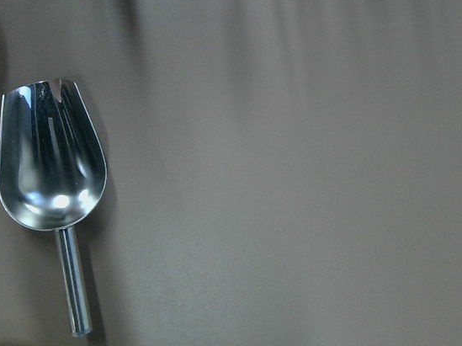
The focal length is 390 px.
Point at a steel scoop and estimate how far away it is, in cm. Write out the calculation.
Position in the image: (50, 158)
Endpoints: (5, 207), (92, 207)
Apparent span = 92 - 5 = 87 px
True span ≈ 7.7 cm
Depth = focal length · true span / apparent span = 390 · 7.7 / 87 = 34.5 cm
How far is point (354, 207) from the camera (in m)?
0.429
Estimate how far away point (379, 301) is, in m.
0.431
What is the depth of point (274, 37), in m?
0.420
